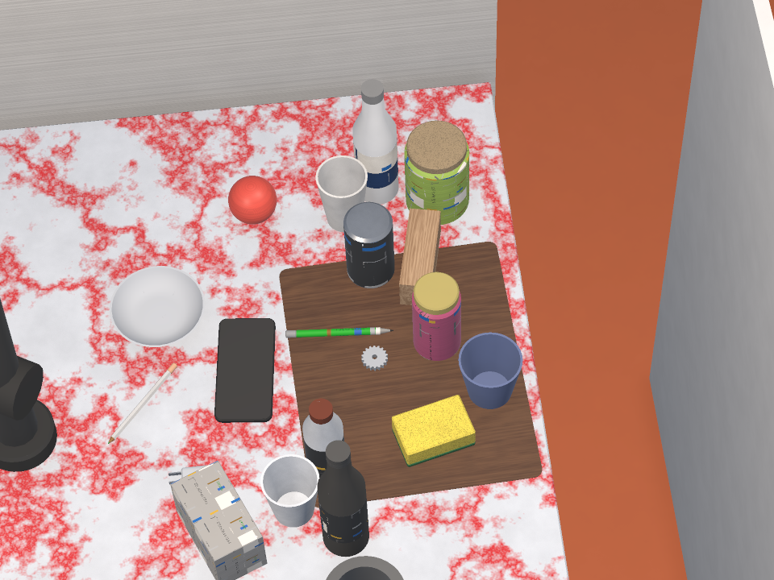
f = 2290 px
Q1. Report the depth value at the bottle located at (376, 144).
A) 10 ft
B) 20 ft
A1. A

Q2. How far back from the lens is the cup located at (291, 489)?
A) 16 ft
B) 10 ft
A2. B

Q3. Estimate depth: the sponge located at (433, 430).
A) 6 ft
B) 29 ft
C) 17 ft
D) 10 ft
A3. D

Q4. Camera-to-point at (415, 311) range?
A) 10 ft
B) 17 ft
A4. A

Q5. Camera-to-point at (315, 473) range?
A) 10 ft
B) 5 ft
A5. A

